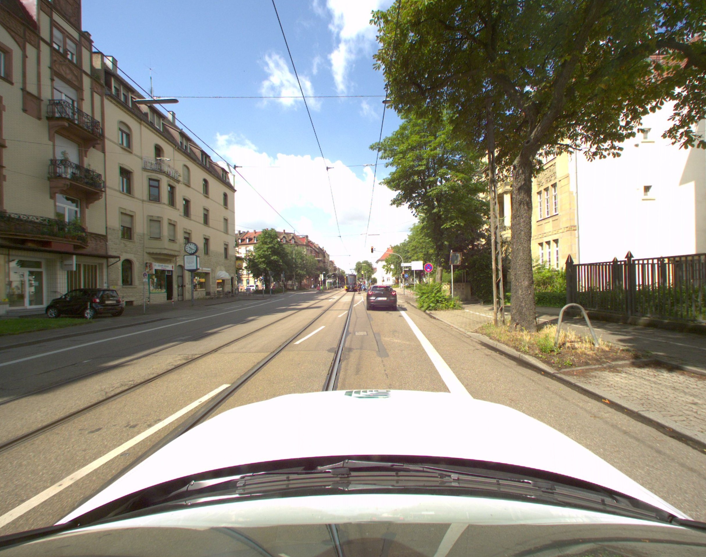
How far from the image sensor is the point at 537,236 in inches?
867

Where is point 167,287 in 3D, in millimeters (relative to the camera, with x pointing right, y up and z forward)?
(-17316, -874, 27196)

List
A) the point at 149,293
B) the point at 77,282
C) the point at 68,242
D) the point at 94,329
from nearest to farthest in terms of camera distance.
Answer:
the point at 94,329
the point at 68,242
the point at 77,282
the point at 149,293

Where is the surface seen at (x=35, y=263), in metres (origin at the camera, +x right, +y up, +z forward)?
(-18.54, 0.87, 17.34)

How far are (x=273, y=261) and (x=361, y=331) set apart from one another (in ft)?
172

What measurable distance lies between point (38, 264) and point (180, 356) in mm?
18409

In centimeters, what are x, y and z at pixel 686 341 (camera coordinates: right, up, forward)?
(735, -138, 590)

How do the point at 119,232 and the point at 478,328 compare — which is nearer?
the point at 478,328

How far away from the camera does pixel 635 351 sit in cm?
530

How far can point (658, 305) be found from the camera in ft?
26.6

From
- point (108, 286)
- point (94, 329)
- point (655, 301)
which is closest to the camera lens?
point (655, 301)

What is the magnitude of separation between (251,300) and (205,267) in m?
6.54

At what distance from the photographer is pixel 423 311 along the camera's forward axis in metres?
16.5

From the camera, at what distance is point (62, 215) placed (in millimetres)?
20440

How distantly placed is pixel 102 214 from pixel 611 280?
28719 millimetres

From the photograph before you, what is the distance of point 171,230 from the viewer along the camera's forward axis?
26.2 metres

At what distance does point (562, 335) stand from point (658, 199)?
2027 cm

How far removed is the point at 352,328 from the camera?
9643 millimetres

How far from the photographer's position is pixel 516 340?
6.70 metres

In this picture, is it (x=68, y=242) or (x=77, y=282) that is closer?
(x=68, y=242)

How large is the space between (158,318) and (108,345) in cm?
822

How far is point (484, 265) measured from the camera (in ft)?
58.3

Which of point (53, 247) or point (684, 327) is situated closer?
point (684, 327)
